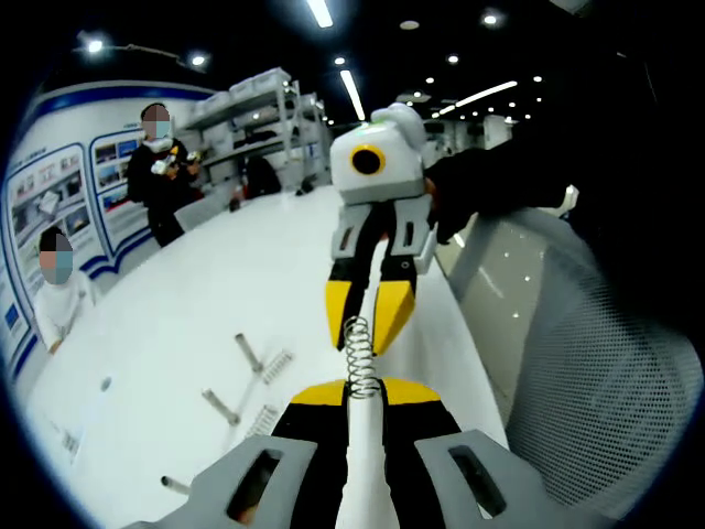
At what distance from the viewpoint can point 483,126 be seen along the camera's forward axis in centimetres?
452.7

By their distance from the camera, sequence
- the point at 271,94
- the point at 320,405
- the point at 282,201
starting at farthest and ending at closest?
the point at 271,94 → the point at 282,201 → the point at 320,405

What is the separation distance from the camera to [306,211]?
0.951m

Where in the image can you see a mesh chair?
[594, 364]

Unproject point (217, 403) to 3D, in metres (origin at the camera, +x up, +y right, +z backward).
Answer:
(-0.127, -0.133, -0.167)

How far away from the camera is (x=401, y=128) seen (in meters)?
0.162

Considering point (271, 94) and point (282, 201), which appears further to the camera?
point (271, 94)

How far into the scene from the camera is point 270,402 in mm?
213

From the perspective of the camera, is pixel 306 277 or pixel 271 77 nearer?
pixel 306 277

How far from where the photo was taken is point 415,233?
16.7 cm

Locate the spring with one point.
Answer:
(359, 355)

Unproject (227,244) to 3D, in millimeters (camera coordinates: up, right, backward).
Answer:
(91, -447, -713)

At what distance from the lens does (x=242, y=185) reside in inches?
85.36

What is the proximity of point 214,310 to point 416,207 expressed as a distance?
39.4 centimetres

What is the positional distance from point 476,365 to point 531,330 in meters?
0.075

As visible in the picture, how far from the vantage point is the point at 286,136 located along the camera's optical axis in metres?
1.812

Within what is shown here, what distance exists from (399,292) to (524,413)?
7.59 inches

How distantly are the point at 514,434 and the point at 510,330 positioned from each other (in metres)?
0.125

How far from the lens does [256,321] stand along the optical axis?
1.120 ft
